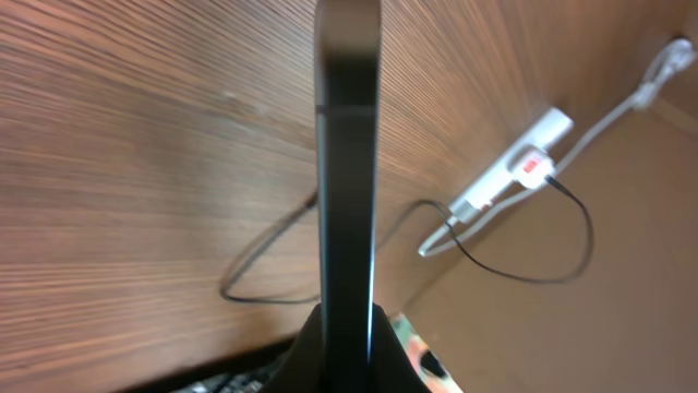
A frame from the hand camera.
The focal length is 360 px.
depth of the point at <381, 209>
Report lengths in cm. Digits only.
40.0
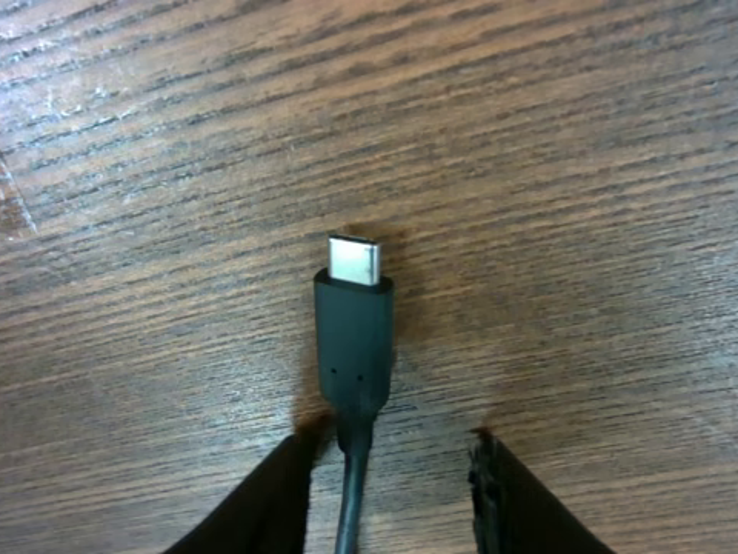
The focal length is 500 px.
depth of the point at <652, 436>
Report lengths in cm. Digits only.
8.8
